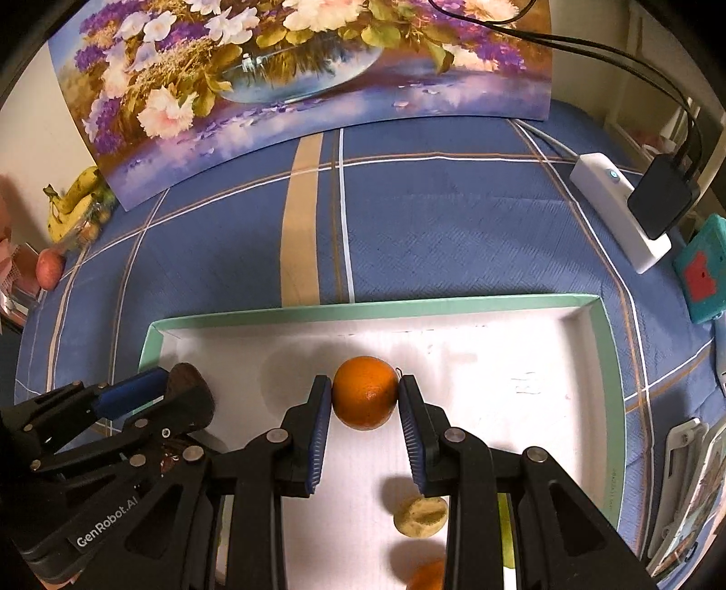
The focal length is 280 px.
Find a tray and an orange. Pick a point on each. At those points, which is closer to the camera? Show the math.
Tray: at (522, 371), depth ≈ 13.6 cm
Orange: at (364, 384), depth ≈ 11.5 cm
Comparison: 11.5 < 13.6
Closer to the camera: orange
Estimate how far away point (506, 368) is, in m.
0.139
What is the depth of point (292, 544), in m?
0.116
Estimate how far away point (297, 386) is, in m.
0.153
